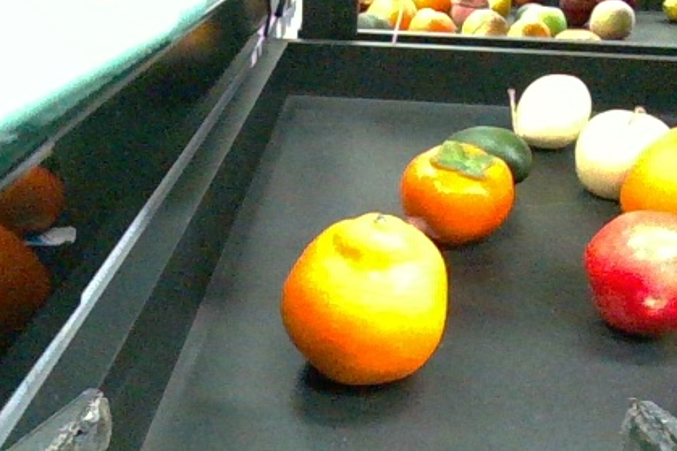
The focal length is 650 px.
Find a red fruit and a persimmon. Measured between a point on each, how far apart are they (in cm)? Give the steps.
Red fruit: pixel (651, 270), depth ≈ 38.1 cm
Persimmon: pixel (454, 193), depth ≈ 49.4 cm
Offset across the image ≈ 11.1 cm
Depth offset = 49.4 − 38.1 = 11.3 cm
Total distance = √(offset across the image² + depth offset²) = √(11.1² + 11.3²) = 15.8 cm
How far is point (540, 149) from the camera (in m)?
0.710
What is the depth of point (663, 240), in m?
0.389
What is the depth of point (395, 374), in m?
0.348
